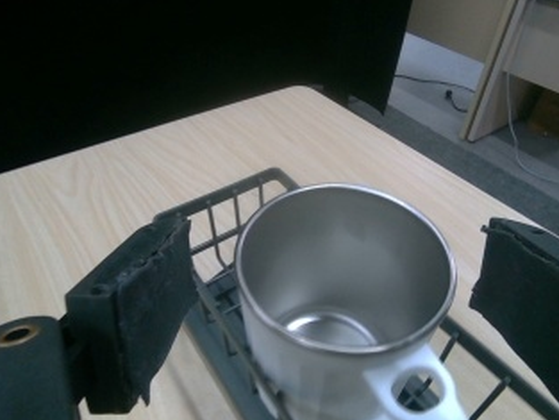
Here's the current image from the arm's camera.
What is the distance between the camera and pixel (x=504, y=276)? 0.08 metres
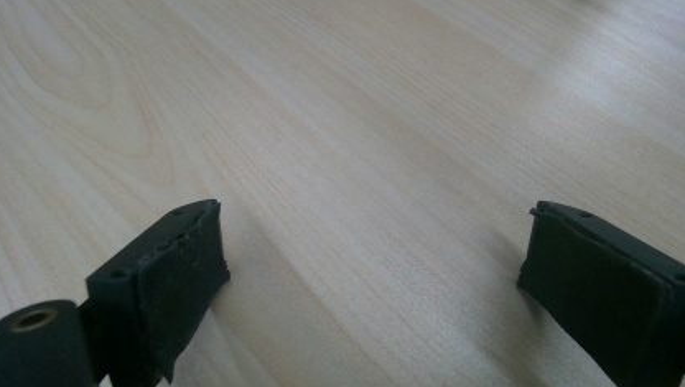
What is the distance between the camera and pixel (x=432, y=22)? 0.15 metres
